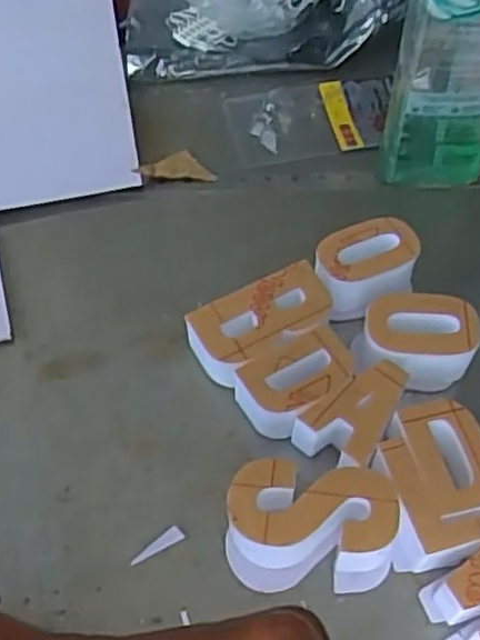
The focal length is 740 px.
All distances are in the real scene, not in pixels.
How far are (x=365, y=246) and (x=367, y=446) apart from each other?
0.176 m

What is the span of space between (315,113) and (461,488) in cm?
42.0

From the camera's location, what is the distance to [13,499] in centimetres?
54.5

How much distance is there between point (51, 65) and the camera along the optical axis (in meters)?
0.832

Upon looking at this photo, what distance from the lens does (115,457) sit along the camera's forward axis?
56.3 cm

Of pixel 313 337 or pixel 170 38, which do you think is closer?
pixel 313 337

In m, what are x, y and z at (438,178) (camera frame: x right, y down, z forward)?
(0.186, -0.132, 0.713)

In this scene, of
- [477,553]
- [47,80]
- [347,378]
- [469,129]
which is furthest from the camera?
[47,80]

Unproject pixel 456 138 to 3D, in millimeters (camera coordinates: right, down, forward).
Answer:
(194, -162, 683)

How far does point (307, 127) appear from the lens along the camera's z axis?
29.96 inches

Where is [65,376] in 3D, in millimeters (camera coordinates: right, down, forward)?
(-142, 46, 597)

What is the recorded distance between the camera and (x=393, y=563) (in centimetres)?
50.3

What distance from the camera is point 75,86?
820 millimetres

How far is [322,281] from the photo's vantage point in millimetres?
595

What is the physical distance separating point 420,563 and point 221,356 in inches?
7.99

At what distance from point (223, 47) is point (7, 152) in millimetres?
268

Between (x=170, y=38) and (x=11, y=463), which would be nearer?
(x=11, y=463)

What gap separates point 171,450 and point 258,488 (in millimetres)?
96

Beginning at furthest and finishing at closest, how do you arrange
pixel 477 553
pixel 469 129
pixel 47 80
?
pixel 47 80 → pixel 469 129 → pixel 477 553

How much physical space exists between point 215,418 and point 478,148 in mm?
353

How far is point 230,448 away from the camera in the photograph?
0.565 metres

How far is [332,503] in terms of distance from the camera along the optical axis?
488 mm

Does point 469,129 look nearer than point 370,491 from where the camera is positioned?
No
